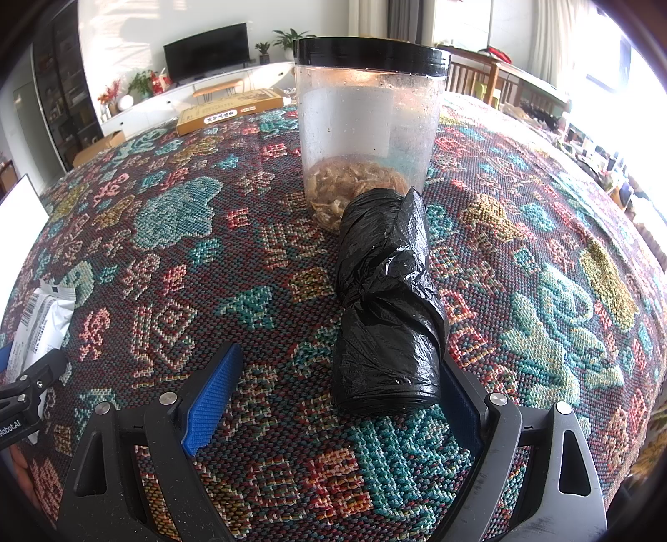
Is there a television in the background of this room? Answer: Yes, there is.
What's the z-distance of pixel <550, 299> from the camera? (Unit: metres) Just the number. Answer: 0.130
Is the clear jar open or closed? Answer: The jar is closed with its lid on.
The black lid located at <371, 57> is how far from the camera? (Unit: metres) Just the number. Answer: 0.075
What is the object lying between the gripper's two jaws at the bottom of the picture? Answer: It is a roll of shiny black plastic bags.
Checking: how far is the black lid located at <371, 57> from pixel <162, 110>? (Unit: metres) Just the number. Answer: 2.956
